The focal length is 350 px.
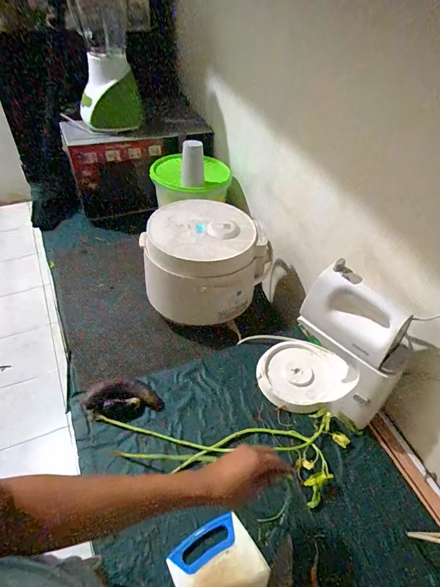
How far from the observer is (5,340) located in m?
1.774

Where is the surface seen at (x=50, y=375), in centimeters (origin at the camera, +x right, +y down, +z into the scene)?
(-83.3, 41.0, 173.4)

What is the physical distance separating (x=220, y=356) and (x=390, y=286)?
405 mm

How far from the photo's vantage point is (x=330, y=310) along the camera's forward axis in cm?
65.9

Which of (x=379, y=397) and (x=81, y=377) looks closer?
(x=379, y=397)

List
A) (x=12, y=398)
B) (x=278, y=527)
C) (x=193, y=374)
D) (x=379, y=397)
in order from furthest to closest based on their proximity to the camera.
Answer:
(x=12, y=398) > (x=193, y=374) > (x=379, y=397) > (x=278, y=527)

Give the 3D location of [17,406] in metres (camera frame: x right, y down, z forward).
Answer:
(-0.974, 0.547, 1.682)

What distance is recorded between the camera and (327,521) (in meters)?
0.600

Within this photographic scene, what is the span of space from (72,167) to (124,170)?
183 mm

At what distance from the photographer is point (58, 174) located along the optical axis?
1387mm

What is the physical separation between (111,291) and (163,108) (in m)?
0.597

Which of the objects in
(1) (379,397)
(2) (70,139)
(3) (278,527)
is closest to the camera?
(3) (278,527)

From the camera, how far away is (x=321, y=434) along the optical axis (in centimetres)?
70.4

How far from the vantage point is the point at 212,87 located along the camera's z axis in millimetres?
1114

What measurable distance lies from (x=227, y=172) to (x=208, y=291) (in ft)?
1.583

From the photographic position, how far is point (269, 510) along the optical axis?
2.039 feet

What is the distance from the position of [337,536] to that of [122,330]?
2.408 ft

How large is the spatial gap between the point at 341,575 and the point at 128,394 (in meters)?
0.519

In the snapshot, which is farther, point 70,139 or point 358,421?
point 70,139

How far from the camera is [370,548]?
1.864 feet

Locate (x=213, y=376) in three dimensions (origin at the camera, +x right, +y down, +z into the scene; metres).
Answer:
(-0.015, 0.198, 0.817)

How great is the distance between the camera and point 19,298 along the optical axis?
6.736ft

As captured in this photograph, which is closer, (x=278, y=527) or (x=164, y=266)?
(x=278, y=527)
